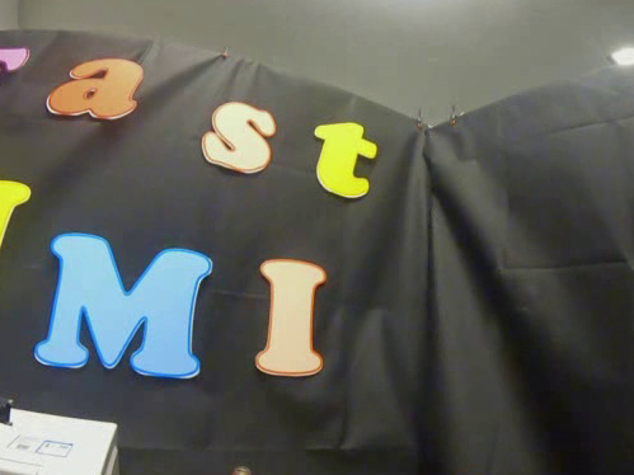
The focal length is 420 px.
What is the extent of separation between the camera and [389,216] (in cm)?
113.1

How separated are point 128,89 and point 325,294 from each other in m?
0.795

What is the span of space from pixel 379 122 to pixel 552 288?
0.805 metres

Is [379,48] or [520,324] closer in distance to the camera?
[520,324]

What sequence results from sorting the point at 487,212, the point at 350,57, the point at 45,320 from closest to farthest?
the point at 45,320
the point at 487,212
the point at 350,57

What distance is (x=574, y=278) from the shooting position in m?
0.703

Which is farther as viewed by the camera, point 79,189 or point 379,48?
point 379,48

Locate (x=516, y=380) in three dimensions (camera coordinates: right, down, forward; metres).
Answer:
(0.432, 0.332, 0.749)

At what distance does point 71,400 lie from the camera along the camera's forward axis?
64.7cm

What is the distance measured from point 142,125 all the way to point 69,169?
21.6 cm

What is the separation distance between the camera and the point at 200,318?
0.832 metres

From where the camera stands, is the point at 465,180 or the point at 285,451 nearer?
the point at 285,451

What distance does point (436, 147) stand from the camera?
48.89 inches

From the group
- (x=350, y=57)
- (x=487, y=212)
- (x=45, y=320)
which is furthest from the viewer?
(x=350, y=57)

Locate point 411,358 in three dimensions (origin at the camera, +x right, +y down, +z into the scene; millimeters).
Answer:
(233, 336, 944)

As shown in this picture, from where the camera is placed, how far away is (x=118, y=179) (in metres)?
0.843

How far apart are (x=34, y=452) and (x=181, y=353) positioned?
426 mm

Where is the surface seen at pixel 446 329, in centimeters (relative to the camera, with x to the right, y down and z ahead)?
(30.9, 24.1, 90.9)

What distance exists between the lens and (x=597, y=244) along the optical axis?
2.242 feet

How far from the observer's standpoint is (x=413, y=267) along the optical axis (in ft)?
3.476

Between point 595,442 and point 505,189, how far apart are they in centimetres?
69.7

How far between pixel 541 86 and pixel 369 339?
3.020 ft

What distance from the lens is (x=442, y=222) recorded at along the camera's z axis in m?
1.081
